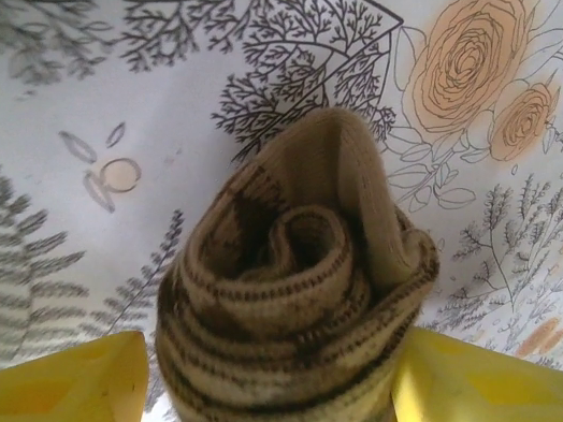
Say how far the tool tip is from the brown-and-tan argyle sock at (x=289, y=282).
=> 2.7 centimeters
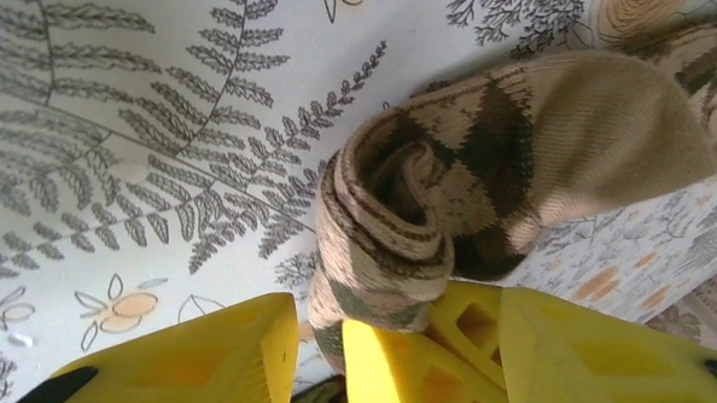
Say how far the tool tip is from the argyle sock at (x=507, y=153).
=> 5.4 centimeters
